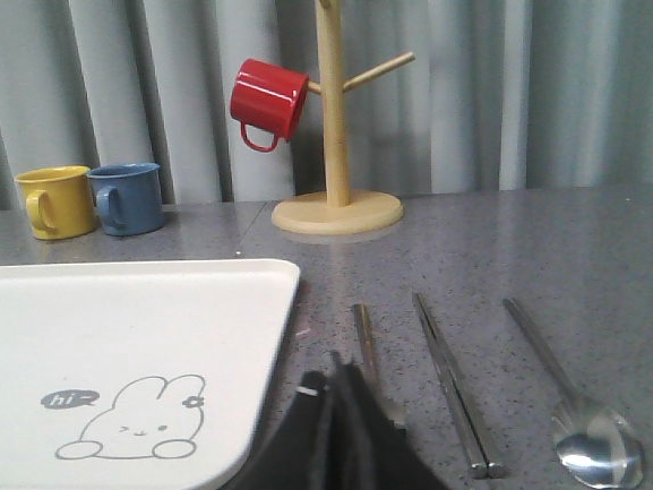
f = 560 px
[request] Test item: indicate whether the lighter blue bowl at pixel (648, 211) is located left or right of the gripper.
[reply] I can't answer that: there isn't a lighter blue bowl in the photo.
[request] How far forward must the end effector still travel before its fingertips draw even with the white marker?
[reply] The camera can't see the white marker from here.
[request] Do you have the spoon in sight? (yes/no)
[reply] yes
